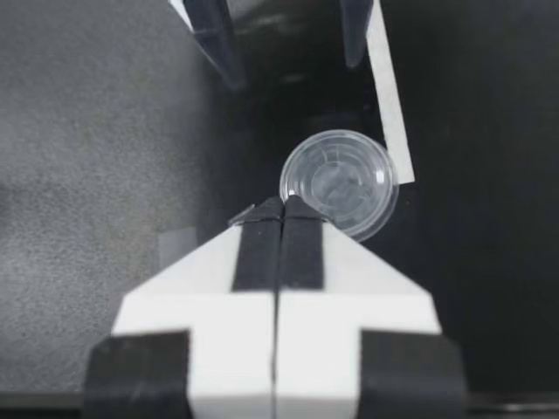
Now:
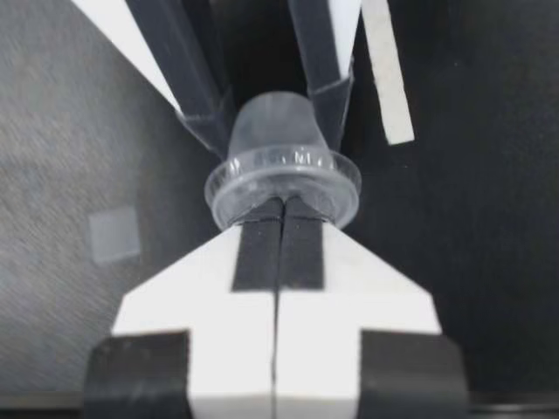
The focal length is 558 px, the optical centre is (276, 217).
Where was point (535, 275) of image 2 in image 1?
[506, 286]
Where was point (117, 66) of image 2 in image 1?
[187, 122]
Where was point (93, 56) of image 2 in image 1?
[168, 113]
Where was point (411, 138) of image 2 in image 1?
[412, 180]
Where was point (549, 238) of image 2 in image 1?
[517, 258]
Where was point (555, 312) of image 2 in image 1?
[522, 314]
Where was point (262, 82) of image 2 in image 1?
[299, 137]
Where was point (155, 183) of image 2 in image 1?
[213, 211]
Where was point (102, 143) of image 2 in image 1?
[172, 179]
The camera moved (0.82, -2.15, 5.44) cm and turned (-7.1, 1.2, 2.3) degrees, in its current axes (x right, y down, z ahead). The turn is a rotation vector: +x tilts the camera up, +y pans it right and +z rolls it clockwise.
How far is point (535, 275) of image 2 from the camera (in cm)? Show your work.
Same point in image 1: (506, 286)
Lens distortion: small
Corrected for the turn = (506, 286) rotated by (7.1, -1.2, -2.3) degrees = (492, 207)
Parallax in y = 207 - 275 = -68 px
Pixels from centre = 207 - 217 = -10 px
Depth = (focal length × move down - pixels from centre × move ahead) / parallax = (558 × (-2.15) - (-10) × 5.44) / (-68) = (-1199.7 - (-54.4)) / (-68) = -1145.3 / (-68) = 16.8 cm
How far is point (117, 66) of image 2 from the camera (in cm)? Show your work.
Same point in image 1: (187, 122)
Lens distortion: small
Corrected for the turn = (187, 122) rotated by (7.1, -1.2, -2.3) degrees = (167, 53)
Parallax in x = 167 - 117 = 50 px
Pixels from centre = 167 - 276 = -109 px
Depth = (focal length × move right - pixels from centre × move ahead) / parallax = (558 × 0.82 - (-109) × 5.44) / 50 = (457.56 - (-592.96)) / 50 = 1050.52 / 50 = 21.0 cm
